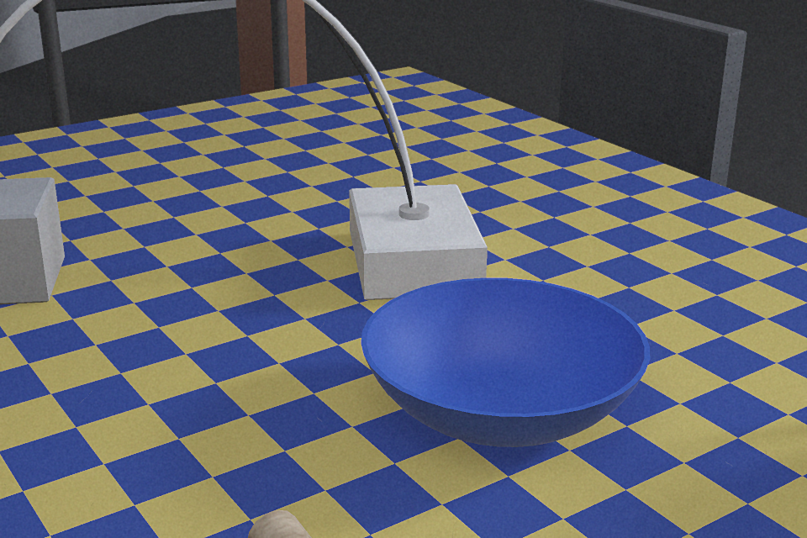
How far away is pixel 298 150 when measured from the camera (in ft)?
3.38

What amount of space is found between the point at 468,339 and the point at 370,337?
0.255ft

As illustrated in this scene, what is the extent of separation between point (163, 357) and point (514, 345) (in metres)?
0.21

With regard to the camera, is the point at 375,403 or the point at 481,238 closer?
the point at 375,403

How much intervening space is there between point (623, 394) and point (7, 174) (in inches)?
24.69

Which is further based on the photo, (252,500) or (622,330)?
(622,330)

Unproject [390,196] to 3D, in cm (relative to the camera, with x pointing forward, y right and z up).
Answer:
(82.1, -1.0, 5.4)

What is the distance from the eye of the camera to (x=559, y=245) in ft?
2.74

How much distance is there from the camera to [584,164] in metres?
1.00

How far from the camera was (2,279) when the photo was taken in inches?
28.81

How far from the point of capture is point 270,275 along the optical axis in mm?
784

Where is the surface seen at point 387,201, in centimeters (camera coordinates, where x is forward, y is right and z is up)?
(81.2, -1.2, 4.9)

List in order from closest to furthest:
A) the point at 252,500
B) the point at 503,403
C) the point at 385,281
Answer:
the point at 252,500 → the point at 503,403 → the point at 385,281

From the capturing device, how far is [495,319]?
674 millimetres

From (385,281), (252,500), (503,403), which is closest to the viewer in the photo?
(252,500)

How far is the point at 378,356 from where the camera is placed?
618 millimetres

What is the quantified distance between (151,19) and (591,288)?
4372mm

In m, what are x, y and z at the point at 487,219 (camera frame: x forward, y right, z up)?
(0.879, 0.067, 0.039)

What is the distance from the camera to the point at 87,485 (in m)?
0.56

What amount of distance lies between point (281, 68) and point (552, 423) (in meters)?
1.49

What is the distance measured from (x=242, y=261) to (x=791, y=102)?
10.851 feet

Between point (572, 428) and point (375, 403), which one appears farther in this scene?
point (375, 403)

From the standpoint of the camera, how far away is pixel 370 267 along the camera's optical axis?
2.419 ft
